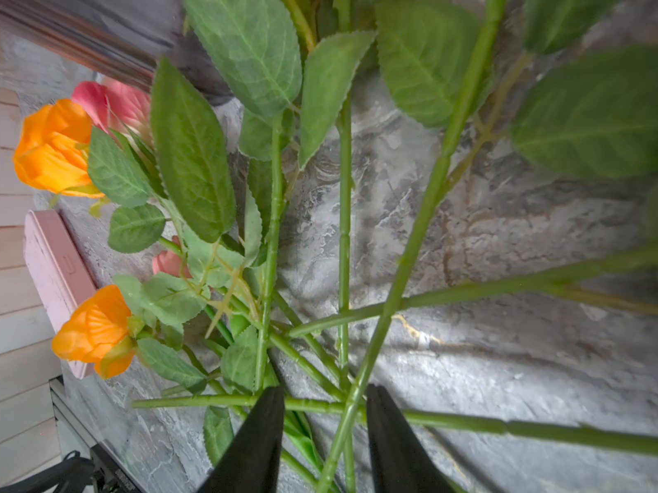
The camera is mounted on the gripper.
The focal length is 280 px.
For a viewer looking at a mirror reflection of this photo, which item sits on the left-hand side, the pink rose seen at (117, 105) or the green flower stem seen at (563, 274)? the green flower stem
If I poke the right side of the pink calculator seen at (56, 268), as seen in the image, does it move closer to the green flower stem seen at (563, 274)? no
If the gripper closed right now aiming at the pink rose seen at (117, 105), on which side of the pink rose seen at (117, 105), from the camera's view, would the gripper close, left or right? right
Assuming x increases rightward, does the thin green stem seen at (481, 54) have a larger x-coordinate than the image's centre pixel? yes
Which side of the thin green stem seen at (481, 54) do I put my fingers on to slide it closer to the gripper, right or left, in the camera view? right
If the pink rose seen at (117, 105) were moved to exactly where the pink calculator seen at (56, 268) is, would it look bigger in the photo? no
